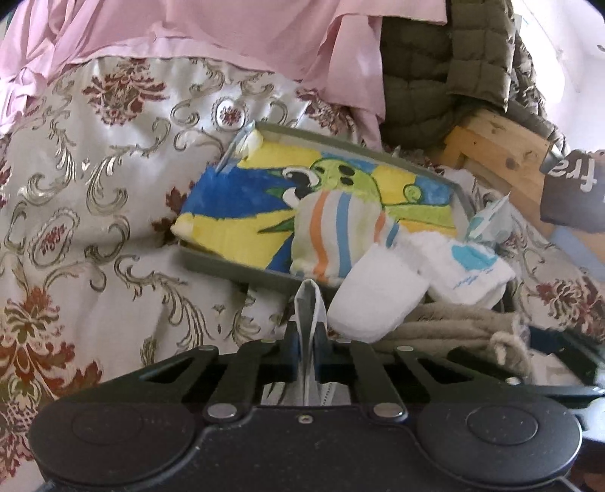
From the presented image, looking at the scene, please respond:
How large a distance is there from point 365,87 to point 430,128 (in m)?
0.170

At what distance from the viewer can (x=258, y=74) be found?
1.471 ft

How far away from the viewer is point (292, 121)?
1.341 ft

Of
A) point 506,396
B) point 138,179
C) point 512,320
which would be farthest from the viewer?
point 138,179

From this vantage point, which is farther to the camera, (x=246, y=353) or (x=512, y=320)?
(x=512, y=320)

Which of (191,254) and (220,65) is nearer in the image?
(191,254)

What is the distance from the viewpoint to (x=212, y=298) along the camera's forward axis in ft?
0.795

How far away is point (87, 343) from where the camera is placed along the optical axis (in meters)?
0.167

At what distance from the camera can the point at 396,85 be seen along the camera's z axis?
0.515m

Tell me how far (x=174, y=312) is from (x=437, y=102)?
61.5cm

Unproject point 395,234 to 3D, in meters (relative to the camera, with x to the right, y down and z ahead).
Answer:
(0.100, -0.031, 0.305)

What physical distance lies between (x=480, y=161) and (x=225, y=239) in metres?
0.524

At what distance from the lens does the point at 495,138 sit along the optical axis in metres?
0.459

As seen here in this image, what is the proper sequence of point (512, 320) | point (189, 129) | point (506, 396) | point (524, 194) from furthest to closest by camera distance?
point (524, 194), point (189, 129), point (512, 320), point (506, 396)

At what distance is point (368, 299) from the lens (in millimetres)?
214

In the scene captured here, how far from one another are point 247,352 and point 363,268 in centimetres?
15.7

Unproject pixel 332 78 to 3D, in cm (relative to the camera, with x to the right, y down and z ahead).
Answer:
(5.6, -38.8, 50.9)

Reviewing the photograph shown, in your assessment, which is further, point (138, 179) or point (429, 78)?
point (429, 78)

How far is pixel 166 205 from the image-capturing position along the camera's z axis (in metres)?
0.284

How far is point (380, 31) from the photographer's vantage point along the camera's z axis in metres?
0.463

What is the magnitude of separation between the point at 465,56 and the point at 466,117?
151mm

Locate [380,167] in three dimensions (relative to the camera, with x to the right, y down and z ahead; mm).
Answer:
(117, -146, 412)

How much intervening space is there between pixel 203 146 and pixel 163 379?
13.45 inches
